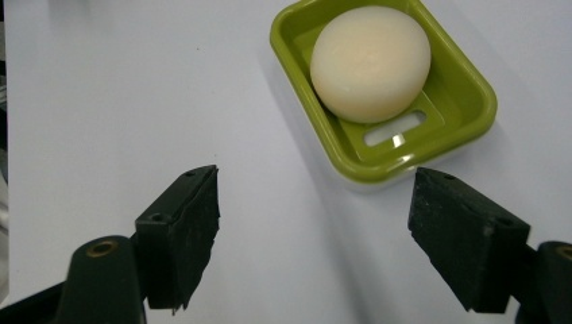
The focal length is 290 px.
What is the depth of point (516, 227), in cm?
6.3
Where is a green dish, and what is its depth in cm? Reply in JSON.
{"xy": [464, 101], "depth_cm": 16.7}
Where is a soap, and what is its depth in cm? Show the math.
Position in the image: (370, 64)
Endpoints: (310, 64), (429, 64)
Size in pixels = 429 − 310 = 119 px
Physical size ≈ 6.4 cm
Depth = focal length × physical size / size in pixels = 290 × 6.4 / 119 = 15.6 cm
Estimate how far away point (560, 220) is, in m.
0.162
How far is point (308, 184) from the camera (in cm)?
19.0
